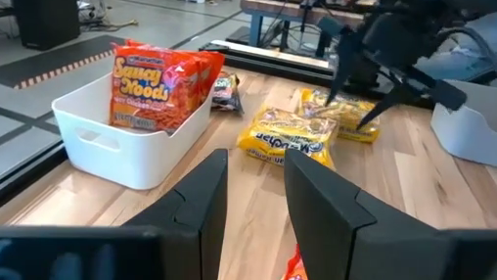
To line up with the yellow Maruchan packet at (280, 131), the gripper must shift right.
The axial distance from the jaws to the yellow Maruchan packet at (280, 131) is 301 millimetres.
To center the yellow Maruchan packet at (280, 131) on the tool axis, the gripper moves 56 millimetres right and 121 millimetres down.
